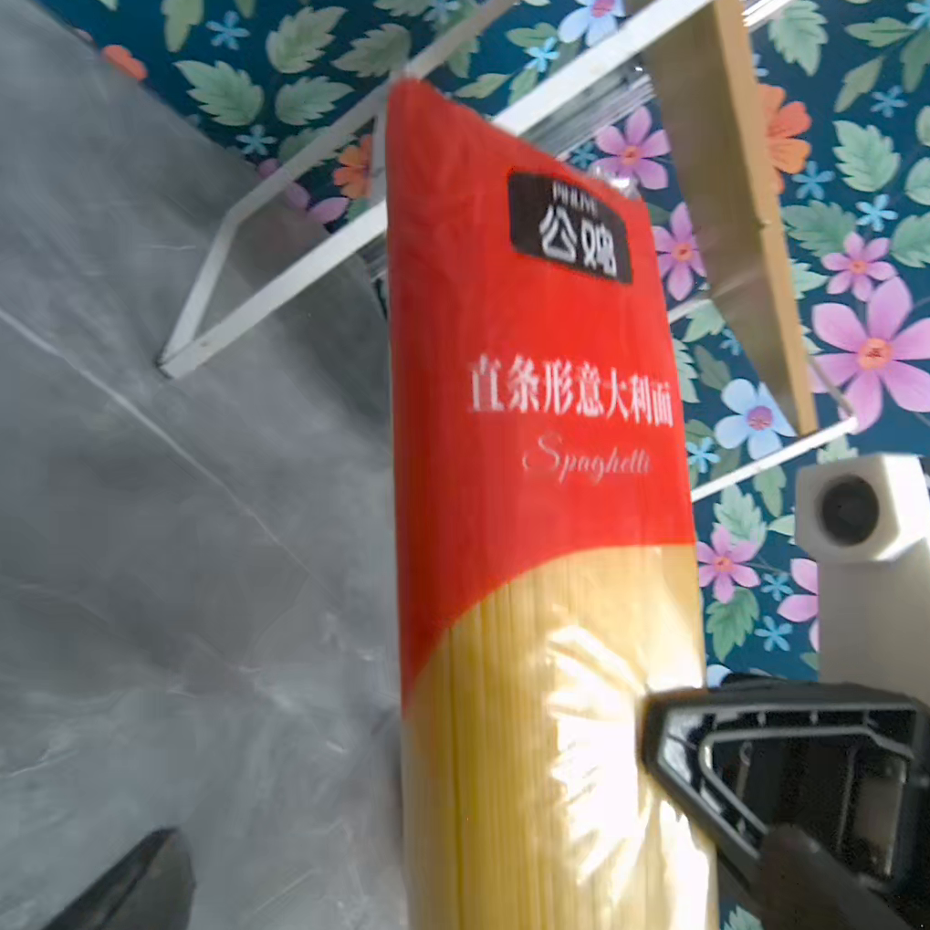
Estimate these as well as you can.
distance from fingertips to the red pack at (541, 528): 7 cm.
